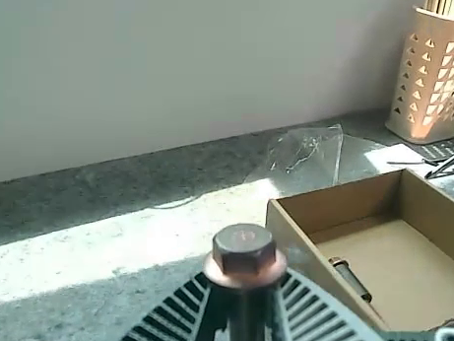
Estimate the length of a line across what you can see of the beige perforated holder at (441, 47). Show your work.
Physical size ≈ 15.5 cm
Edge pixels: (424, 143), (453, 20)
Size in pixels = √((453 − 424)² + (143 − 20)²) = 126 px
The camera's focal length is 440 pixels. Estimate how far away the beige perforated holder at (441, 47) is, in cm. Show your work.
Distance = focal length × physical size ÷ size in pixels = 440 × 15.5 ÷ 126 = 54.1 cm
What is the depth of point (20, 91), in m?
0.419
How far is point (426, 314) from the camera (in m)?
0.337
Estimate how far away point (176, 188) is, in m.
0.461
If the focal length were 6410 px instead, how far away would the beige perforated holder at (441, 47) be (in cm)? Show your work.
Distance = focal length × physical size ÷ size in pixels = 6410 × 15.5 ÷ 126 = 788.5 cm
